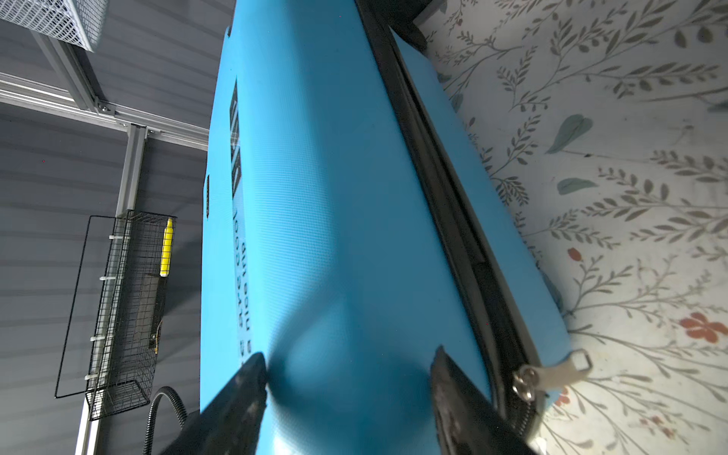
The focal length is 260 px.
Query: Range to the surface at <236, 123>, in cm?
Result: Roughly 14.6 cm.
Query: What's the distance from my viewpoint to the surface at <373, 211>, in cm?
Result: Roughly 11.1 cm.
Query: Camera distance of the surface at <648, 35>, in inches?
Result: Roughly 6.6 in.
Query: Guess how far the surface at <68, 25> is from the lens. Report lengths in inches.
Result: Roughly 10.1 in.
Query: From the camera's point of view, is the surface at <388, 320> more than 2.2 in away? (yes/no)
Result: Yes.
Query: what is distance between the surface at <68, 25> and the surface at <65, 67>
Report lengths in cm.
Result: Roughly 32.5 cm.
